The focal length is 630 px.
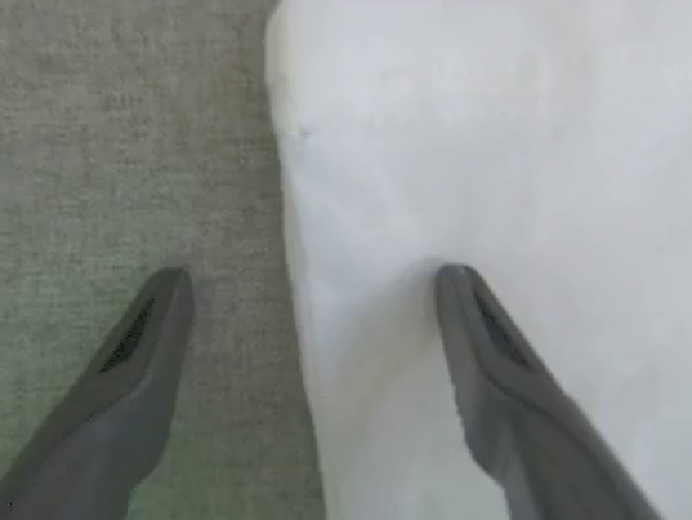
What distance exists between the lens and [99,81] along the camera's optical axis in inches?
4.65

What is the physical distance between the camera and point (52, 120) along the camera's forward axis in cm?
11.7

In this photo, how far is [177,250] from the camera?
0.120 metres

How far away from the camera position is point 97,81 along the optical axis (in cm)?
11.8

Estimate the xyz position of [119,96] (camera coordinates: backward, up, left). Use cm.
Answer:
(-11.9, 3.2, 4.4)

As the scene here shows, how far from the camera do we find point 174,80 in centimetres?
12.1

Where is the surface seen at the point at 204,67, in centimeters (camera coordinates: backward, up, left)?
(-12.2, 3.8, 2.8)

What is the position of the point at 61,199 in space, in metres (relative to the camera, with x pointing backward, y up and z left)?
(-0.117, 0.012, 0.055)

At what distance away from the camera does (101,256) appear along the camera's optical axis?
0.119m

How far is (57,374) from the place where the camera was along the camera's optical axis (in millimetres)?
116

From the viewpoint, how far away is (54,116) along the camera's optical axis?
0.117m

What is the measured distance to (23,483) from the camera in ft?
0.227
